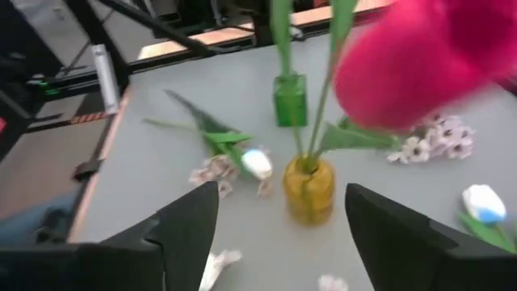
As seen in the photo, from the gripper the yellow vase at (308,188) is off to the right.
Horizontal side of the green vase at (289,98) where the fingertips appear: left
The vertical direction in the picture that takes the green vase at (289,98) to the yellow vase at (308,188) is down.
Compared with the green vase at (289,98), the yellow vase at (308,188) is, in distance from the camera, closer.
